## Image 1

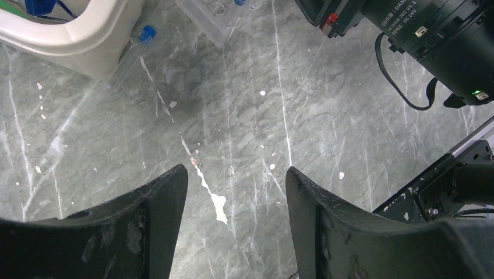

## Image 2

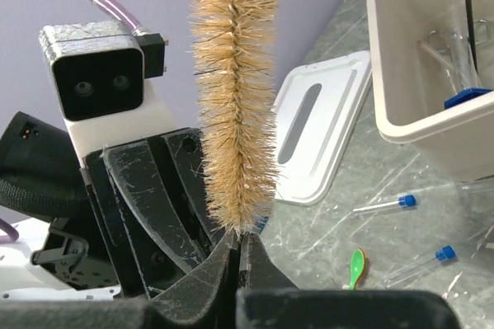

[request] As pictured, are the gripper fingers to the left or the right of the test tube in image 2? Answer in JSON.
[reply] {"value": "left"}
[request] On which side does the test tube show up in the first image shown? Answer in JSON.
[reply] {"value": "left"}
